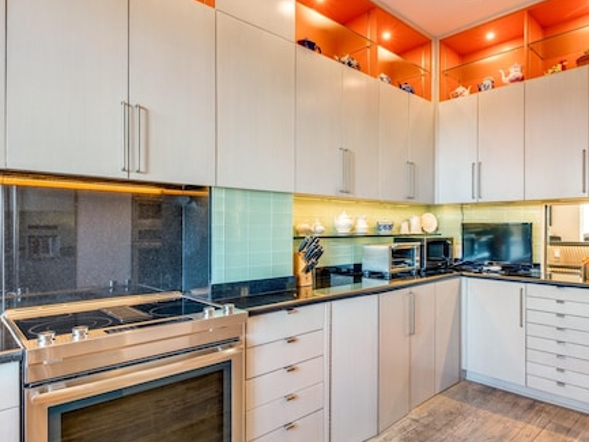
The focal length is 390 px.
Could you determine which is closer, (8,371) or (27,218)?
(8,371)

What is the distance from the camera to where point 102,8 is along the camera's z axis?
5.88 ft

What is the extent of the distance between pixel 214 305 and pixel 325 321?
0.61 m

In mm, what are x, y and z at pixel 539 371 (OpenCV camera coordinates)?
(1817, 1120, 2638)

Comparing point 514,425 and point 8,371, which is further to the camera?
point 514,425

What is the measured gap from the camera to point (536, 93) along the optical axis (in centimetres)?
287

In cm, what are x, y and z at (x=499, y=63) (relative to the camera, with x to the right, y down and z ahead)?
(191, -147, 343)

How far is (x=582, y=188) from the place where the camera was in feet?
8.55

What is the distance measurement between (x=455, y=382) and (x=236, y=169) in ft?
8.06

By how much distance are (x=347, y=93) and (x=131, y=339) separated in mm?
2079

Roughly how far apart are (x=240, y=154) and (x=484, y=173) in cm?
218

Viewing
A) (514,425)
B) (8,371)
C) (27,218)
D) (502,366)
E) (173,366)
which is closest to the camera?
(8,371)

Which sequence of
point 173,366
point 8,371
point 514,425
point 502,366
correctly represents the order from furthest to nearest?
point 502,366 > point 514,425 > point 173,366 > point 8,371

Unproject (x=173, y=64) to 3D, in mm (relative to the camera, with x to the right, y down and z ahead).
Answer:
(-559, -743, 1973)

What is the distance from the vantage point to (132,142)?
1.85m

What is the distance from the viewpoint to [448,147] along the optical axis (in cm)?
347

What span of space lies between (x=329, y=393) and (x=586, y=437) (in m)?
1.65

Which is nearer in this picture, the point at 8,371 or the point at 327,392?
the point at 8,371

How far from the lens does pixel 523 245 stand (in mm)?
3148

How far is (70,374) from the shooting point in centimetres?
136

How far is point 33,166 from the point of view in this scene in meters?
1.65

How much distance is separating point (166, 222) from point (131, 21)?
0.97 meters

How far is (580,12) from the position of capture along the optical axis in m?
2.92
